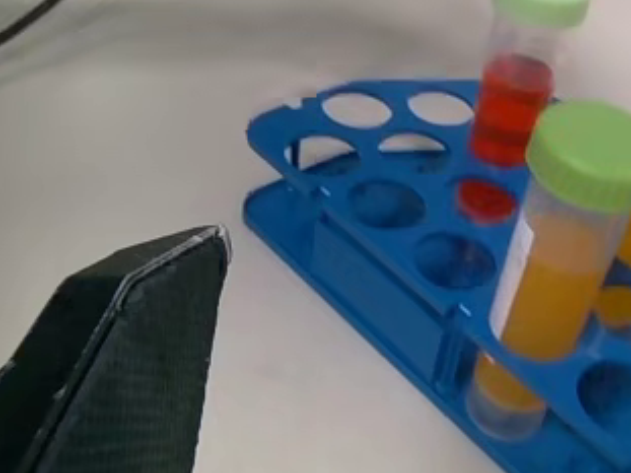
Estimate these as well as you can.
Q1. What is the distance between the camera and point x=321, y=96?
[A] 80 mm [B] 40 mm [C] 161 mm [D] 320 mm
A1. D

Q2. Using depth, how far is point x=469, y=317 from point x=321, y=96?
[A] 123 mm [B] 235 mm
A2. A

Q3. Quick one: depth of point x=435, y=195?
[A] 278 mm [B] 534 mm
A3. A

